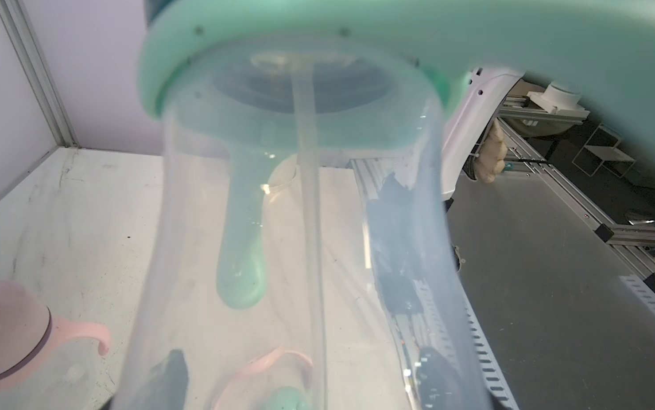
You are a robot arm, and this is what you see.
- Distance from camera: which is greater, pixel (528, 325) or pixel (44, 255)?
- Pixel (528, 325).
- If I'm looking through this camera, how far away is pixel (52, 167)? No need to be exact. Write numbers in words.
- Fifty-nine centimetres.
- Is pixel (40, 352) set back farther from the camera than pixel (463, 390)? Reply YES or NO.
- YES.
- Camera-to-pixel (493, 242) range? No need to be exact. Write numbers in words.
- Sixty-five centimetres.
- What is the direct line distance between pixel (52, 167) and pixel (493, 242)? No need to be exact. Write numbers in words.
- Ninety-four centimetres.
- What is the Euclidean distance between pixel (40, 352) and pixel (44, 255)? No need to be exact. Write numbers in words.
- Twenty-nine centimetres.
